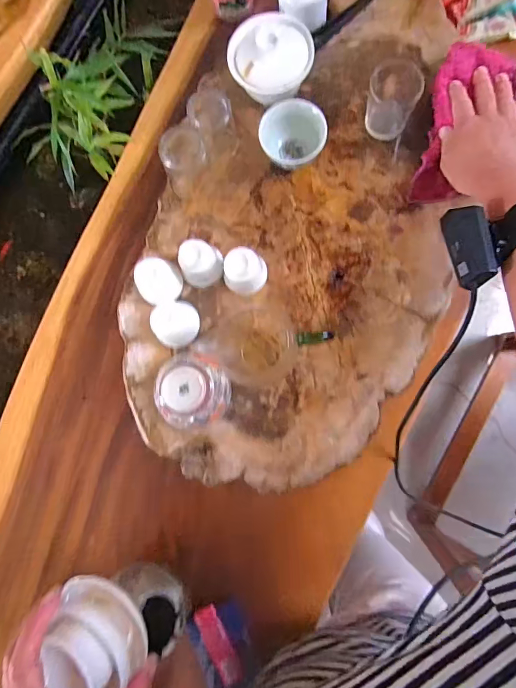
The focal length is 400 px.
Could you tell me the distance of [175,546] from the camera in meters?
0.498

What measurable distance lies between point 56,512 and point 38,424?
0.113 meters

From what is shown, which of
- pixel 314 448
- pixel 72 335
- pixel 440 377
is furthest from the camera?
pixel 440 377

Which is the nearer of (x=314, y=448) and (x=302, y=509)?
(x=314, y=448)

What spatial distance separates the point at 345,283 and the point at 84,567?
1.539 feet

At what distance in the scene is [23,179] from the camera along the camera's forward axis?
647 millimetres

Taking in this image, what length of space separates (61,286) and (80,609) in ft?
1.239

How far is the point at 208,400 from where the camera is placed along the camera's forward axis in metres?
0.417

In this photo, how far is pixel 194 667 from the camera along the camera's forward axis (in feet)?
1.524

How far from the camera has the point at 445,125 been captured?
0.438 metres

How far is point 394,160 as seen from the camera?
1.517 feet

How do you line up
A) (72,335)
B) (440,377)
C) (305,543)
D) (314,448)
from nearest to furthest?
(314,448)
(305,543)
(72,335)
(440,377)

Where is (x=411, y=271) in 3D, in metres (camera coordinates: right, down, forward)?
(0.176, -0.083, 0.449)

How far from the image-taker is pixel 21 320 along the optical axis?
0.676 meters

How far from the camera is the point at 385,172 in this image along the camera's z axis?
1.520 ft

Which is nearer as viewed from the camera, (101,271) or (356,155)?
(356,155)

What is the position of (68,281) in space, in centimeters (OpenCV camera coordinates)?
(-25.6, -8.6, 54.1)

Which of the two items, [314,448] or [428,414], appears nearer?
[314,448]

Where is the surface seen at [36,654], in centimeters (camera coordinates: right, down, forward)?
(-15.8, 22.1, 30.3)

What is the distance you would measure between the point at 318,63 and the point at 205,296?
32.9cm

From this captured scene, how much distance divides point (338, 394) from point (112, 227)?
14.76 inches

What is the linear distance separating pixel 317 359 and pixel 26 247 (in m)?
0.542

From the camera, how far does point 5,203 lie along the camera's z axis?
2.145ft
